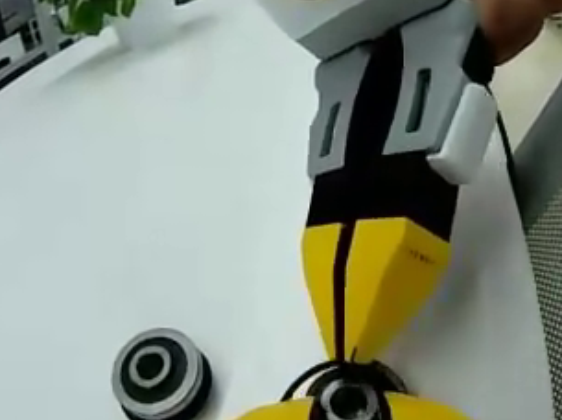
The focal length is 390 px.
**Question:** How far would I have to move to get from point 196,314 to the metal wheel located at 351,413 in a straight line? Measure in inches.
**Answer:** ~3.8 inches

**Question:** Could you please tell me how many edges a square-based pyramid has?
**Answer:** Eight edges

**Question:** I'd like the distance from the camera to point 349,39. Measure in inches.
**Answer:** 6.1 inches from the camera.

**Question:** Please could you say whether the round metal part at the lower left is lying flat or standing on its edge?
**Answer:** It is lying flat on the white surface.

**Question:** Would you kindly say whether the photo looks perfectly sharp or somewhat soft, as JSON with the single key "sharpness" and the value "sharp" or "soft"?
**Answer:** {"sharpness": "soft"}

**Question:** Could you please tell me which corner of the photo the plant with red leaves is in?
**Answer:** Top left, but its leaves are green.

